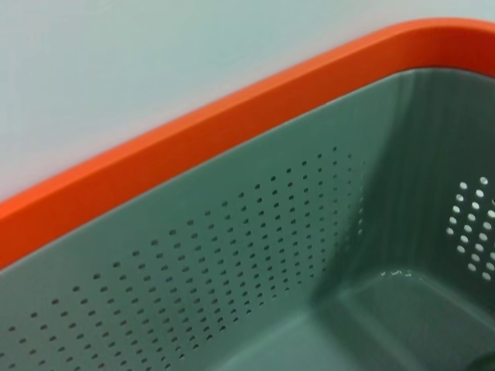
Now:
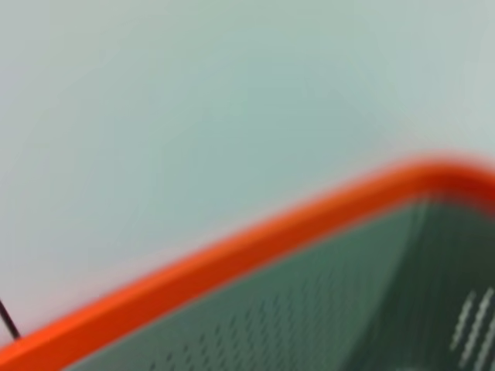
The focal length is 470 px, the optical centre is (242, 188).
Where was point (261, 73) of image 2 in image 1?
out of view
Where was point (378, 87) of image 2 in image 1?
out of view
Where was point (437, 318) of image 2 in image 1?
[429, 212]
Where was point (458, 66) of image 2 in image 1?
out of view
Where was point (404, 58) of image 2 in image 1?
out of view
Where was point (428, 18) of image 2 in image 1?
out of view
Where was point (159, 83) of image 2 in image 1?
out of view
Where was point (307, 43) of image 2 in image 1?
out of view
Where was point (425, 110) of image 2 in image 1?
out of view
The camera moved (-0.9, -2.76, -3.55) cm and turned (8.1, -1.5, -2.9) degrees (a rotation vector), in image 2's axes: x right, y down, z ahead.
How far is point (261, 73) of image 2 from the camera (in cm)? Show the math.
Same point in image 1: out of view, so can't triangulate
Depth ≈ 21.6 cm
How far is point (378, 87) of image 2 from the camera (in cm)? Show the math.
Same point in image 1: out of view, so can't triangulate
Depth ≈ 25.6 cm
